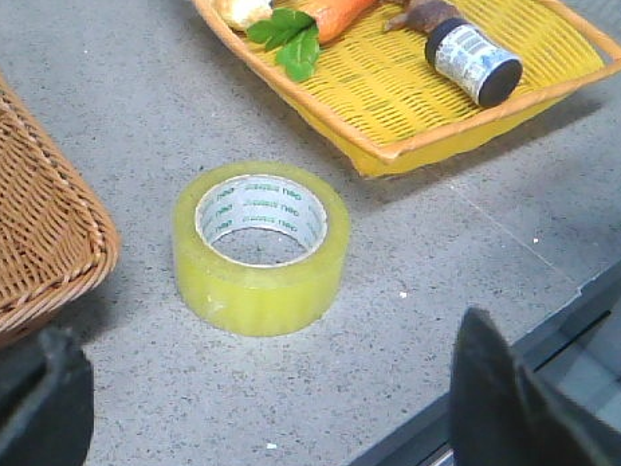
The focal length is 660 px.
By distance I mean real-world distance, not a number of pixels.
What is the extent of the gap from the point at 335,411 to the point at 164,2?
0.476 m

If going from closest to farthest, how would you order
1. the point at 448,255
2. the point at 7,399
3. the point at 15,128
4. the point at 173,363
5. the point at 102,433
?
the point at 7,399 < the point at 102,433 < the point at 173,363 < the point at 15,128 < the point at 448,255

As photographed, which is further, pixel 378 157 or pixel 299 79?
pixel 299 79

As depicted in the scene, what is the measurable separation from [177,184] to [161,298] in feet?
0.352

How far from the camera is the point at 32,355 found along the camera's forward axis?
9.4 cm

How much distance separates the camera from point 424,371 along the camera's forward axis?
397mm

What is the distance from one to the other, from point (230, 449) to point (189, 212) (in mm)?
140

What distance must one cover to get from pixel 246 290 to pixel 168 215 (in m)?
0.124

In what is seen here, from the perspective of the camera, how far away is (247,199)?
1.453ft

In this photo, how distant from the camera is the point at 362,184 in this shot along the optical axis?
507 mm

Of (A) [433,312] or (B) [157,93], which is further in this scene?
(B) [157,93]

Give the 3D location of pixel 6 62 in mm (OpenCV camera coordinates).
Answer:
(-266, -148, 570)

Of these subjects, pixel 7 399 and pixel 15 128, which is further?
pixel 15 128

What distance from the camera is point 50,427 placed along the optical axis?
91mm

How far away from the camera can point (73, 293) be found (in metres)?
0.328

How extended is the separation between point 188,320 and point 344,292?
0.338 feet

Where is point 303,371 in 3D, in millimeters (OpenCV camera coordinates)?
(-4, 82, 388)

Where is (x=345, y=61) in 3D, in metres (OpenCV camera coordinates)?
(0.032, -0.159, 0.612)

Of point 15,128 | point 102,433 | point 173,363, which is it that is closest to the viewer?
point 102,433

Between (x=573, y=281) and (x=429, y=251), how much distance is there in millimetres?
99

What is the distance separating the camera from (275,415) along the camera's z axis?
36.5 centimetres

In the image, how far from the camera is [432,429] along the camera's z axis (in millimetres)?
423

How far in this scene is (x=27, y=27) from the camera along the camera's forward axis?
0.611 metres
